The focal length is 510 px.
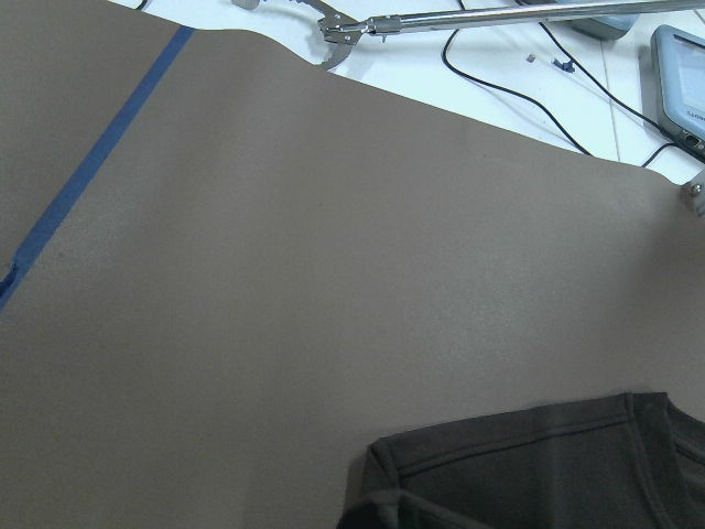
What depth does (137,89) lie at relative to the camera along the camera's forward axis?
304mm

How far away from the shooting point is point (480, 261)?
29.3 cm

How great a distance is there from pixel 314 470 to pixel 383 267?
4.34 inches

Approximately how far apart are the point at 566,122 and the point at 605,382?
1.262 ft

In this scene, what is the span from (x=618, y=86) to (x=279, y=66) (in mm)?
481

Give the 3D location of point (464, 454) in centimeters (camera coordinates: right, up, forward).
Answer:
(5.0, -8.4, 22.9)

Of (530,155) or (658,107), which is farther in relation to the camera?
(658,107)

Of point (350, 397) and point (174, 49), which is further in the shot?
point (174, 49)

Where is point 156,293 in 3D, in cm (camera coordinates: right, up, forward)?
(-9.1, -1.2, 23.8)

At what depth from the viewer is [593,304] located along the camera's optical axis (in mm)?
294

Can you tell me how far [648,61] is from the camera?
2.228 feet

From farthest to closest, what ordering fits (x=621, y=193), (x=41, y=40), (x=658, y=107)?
(x=658, y=107) > (x=621, y=193) > (x=41, y=40)

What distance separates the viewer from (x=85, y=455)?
0.196 meters

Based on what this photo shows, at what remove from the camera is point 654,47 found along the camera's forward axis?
2.195 feet

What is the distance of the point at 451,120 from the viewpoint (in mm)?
355

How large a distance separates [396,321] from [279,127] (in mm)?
142

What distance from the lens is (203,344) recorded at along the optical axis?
0.231 metres

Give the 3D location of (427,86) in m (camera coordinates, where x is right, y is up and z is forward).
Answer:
(0.080, 0.192, 0.544)

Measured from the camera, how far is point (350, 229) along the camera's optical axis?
11.18 inches

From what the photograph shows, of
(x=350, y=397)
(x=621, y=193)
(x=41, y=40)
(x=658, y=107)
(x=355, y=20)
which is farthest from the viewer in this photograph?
(x=658, y=107)

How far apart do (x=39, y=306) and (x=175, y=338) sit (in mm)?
60

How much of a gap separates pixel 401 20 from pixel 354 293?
16.12 inches

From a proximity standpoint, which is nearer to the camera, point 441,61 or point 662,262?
point 662,262
